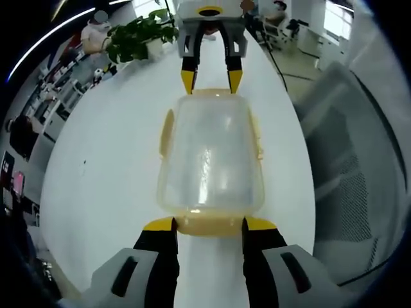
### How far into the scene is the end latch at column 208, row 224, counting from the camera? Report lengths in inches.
4.3

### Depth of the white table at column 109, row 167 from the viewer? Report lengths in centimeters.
26.9

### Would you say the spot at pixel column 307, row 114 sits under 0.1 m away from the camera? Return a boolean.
False

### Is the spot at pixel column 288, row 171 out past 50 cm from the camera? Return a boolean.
False

